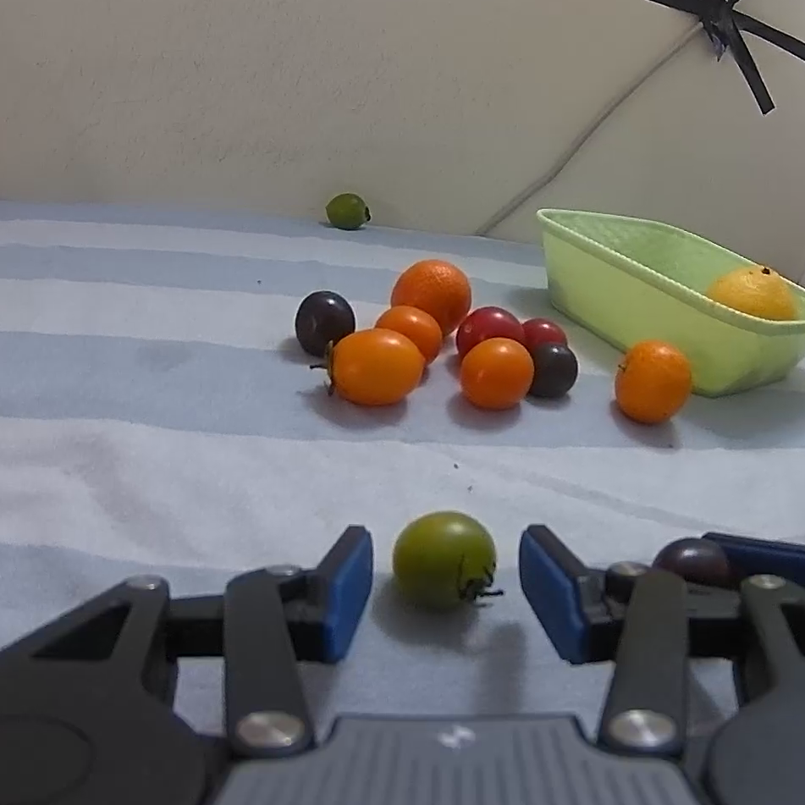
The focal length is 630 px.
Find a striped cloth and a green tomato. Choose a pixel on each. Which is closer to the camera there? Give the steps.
Striped cloth: at (18, 422), depth ≈ 17.8 cm
Green tomato: at (443, 559), depth ≈ 14.9 cm
Compare the depths: 14.9 < 17.8
Closer to the camera: green tomato
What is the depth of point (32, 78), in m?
0.343
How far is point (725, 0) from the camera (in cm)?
45.5
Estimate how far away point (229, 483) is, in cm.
18.5
